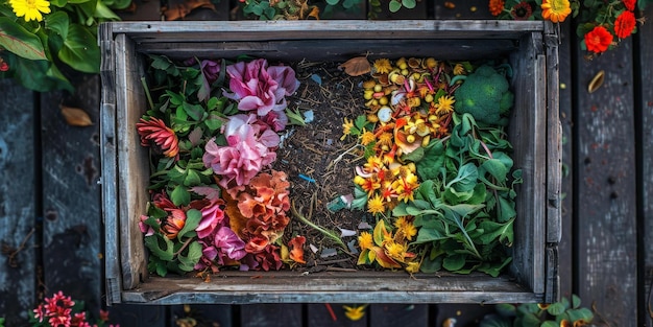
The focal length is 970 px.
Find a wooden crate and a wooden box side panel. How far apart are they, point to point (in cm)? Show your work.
Wooden crate: pixel (334, 45), depth ≈ 163.3 cm
Wooden box side panel: pixel (529, 161), depth ≈ 159.9 cm
Gap in the image plane ≈ 37.7 cm
Depth gap = 163.3 - 159.9 = 3.4 cm
Straight-line distance = √(gap in the image plane² + depth gap²) = √(37.7² + 3.4²) = 37.9 cm
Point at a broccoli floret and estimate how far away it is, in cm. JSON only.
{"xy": [485, 96], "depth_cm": 164.0}
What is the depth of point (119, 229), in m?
1.57
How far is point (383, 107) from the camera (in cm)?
170.6
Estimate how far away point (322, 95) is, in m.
1.72
